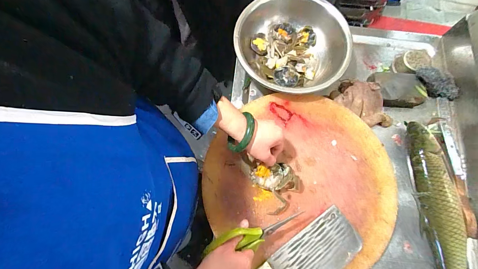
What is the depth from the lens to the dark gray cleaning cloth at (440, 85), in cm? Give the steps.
Edge pixels: (428, 66), (450, 101)
True size parallel to the image plane ≈ 10.4 cm
Size in the image = sqrt((450 - 428)^2 + (101 - 66)^2) = 41 px
Focal length ≈ 240 px
Distance = focal length * true size / size in the image = 240 * 10.4 / 41 = 60.9 cm
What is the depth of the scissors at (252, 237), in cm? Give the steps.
Edge pixels: (203, 255), (303, 211)
True size parallel to the image plane ≈ 19.6 cm
Size in the image = sqrt((303 - 203)^2 + (255 - 211)^2) = 109 px
Distance = focal length * true size / size in the image = 240 * 19.6 / 109 = 43.2 cm
